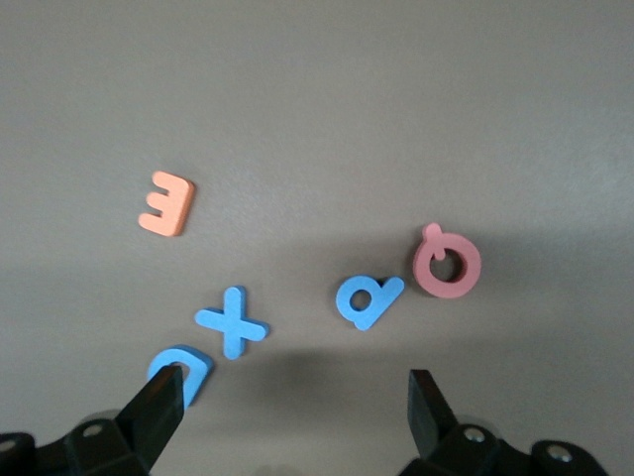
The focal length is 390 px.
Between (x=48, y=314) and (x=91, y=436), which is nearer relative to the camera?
(x=91, y=436)

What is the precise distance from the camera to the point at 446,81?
0.198 meters

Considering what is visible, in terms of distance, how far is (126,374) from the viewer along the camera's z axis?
0.213 m

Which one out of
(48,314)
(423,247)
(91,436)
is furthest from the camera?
(48,314)

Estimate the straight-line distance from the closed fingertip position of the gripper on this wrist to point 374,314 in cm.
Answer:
5.5

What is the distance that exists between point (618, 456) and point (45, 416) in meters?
0.311

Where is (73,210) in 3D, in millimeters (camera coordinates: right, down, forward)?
(-137, -18, 212)

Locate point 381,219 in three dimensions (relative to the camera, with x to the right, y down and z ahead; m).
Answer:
(0.032, -0.012, 0.202)

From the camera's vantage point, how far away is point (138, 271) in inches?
8.30

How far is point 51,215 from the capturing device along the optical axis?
213 millimetres

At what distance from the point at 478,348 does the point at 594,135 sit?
0.124 m

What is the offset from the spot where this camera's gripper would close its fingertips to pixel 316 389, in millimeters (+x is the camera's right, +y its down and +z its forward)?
(8, 17, 42)

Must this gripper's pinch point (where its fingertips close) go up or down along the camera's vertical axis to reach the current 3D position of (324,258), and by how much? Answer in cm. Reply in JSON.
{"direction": "up", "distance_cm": 5.4}

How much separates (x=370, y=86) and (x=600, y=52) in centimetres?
11.7

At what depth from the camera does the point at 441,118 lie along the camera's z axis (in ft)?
0.653

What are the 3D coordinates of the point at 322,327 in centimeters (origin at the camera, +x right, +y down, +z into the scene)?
(0.1, 4.6, 20.5)

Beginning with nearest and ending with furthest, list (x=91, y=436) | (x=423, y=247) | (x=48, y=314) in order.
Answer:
1. (x=91, y=436)
2. (x=423, y=247)
3. (x=48, y=314)

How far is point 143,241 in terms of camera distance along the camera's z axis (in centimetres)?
21.0

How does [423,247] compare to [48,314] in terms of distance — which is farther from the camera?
[48,314]

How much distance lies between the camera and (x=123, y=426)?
0.113 m

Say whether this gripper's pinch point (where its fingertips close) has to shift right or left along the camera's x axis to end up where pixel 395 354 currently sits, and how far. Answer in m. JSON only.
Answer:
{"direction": "right", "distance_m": 0.050}

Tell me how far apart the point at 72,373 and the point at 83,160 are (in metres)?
0.120

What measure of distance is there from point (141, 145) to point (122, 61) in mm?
47

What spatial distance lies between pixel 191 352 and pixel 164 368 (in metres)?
0.063

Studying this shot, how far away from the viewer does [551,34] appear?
0.194 metres

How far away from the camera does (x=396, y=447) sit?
0.204 m

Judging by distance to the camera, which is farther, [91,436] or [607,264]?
[607,264]
